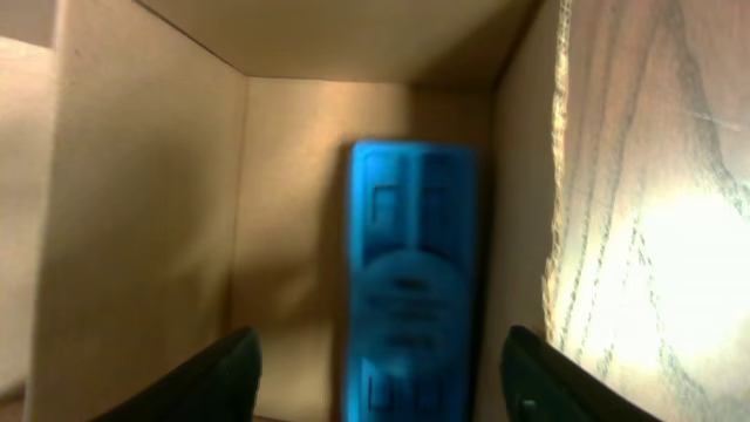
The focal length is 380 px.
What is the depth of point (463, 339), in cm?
15.4
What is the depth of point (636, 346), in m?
0.174
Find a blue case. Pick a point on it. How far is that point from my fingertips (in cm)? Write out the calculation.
Where the fingertips would meet: at (374, 346), depth: about 9.5 cm
Blue case: at (413, 177), depth: about 15.6 cm
Forward = object depth - fingertip depth = 15.6 - 9.5 = 6.1 cm
Right of the fingertips: about 1.5 cm
Down from the fingertips: about -4.8 cm
Straight-line distance = sqrt(forward^2 + right^2 + down^2) = sqrt(6.1^2 + 1.5^2 + (-4.8)^2) = 7.9 cm
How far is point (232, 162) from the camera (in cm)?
18.8
